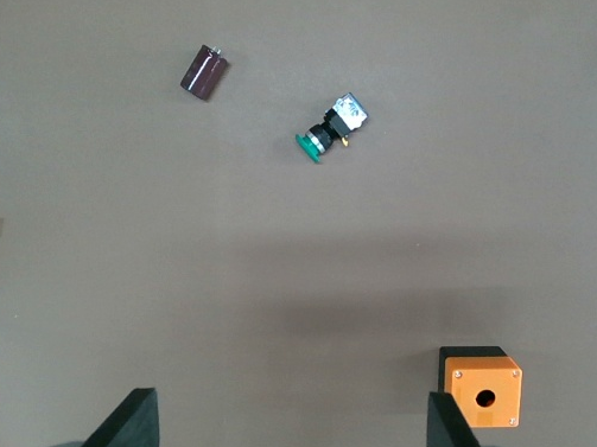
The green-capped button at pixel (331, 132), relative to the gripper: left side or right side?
The answer is right.

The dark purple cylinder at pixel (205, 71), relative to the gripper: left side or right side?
The answer is left.

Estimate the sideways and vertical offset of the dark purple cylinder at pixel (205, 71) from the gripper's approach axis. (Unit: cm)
Move 11.6 cm left and 19.5 cm up.

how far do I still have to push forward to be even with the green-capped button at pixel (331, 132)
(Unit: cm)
It's 35.5 cm.

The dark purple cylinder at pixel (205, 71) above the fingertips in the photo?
Yes.

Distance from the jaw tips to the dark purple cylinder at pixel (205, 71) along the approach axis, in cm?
Something like 35.4 cm.

